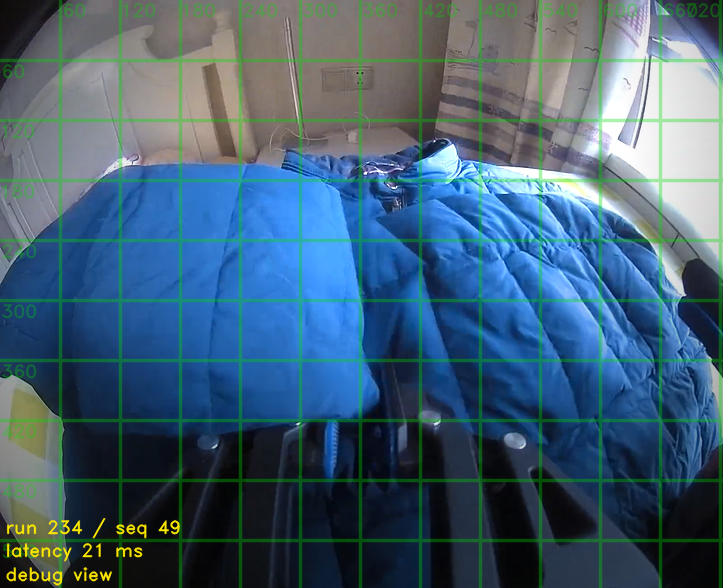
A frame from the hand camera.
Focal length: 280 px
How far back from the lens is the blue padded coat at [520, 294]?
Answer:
13.4 cm
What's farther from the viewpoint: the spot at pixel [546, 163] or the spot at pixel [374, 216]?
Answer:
the spot at pixel [546, 163]
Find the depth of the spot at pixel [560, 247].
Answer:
16.7 cm
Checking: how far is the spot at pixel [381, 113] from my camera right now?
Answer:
85.0 cm
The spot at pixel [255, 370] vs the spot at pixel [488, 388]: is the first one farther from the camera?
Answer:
no
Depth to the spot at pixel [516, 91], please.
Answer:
48.3 cm
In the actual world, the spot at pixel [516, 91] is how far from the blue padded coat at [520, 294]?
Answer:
70.3 cm
